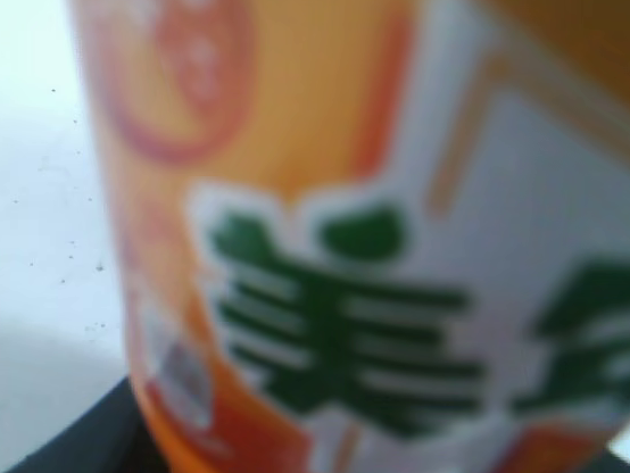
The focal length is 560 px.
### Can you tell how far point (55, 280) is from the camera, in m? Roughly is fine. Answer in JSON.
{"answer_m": 0.20}

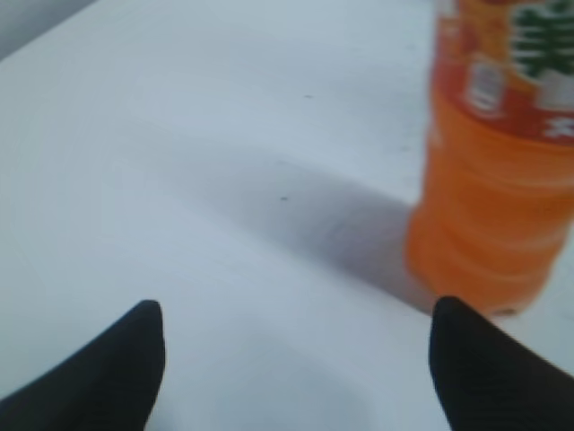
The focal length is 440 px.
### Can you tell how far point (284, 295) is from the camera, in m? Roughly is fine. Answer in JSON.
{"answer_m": 0.23}

